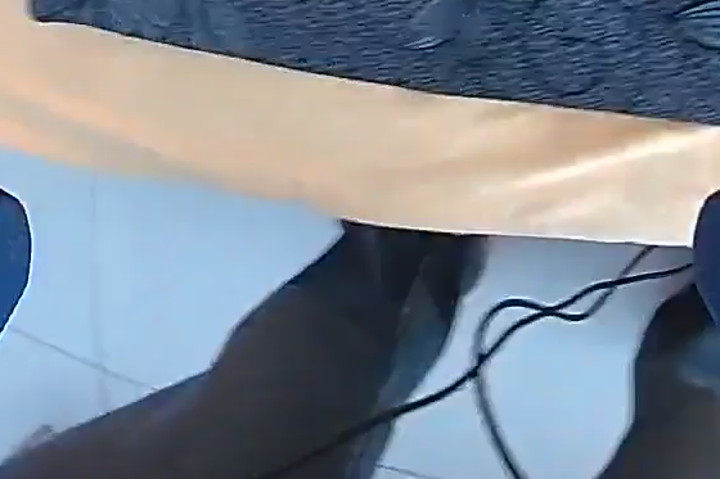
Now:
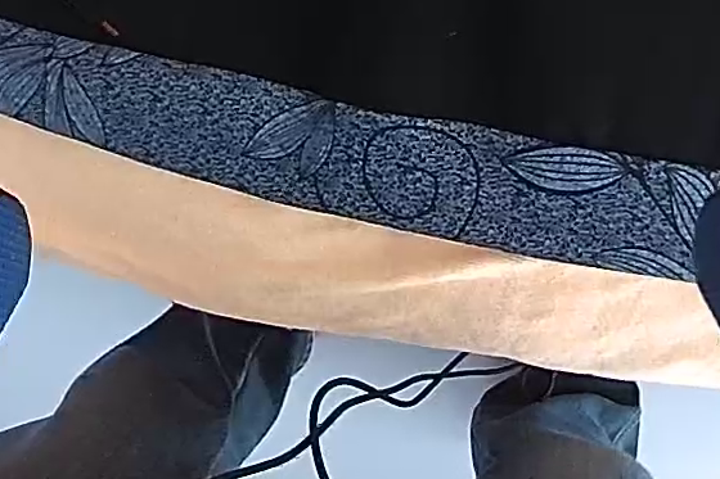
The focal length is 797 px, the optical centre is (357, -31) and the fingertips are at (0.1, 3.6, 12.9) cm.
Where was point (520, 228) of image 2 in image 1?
[693, 93]
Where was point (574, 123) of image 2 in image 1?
out of view
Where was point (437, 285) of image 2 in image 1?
[614, 166]
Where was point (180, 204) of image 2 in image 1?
[339, 110]
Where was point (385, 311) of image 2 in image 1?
[562, 201]
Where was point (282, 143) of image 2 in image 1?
[436, 29]
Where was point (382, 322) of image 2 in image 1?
[561, 216]
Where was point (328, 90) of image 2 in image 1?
out of view
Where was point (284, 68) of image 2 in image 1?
out of view
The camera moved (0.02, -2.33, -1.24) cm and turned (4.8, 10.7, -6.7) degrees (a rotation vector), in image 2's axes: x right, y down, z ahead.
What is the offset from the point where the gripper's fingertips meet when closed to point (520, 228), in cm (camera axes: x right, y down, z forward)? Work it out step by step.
Same point in image 1: (693, 93)
Lens distortion: too large to triangulate
Depth by eye: about 31.8 cm
Right of the camera: about 6.9 cm
Down from the camera: about 10.9 cm
From the fingertips = (right, down, depth) - fingertips = (6.9, 10.9, 31.8) - (0.1, 3.6, 12.9) = (6.8, 7.3, 18.9) cm
Between the fingers? no
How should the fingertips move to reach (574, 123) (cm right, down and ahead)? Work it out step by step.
Same point in image 1: out of view, so can't triangulate
Depth by eye: about 30.9 cm
Right of the camera: about 8.7 cm
Down from the camera: about 6.3 cm
From the fingertips = (right, down, depth) - fingertips = (8.7, 6.3, 30.9) - (0.1, 3.6, 12.9) = (8.6, 2.7, 18.0) cm
Between the fingers? no
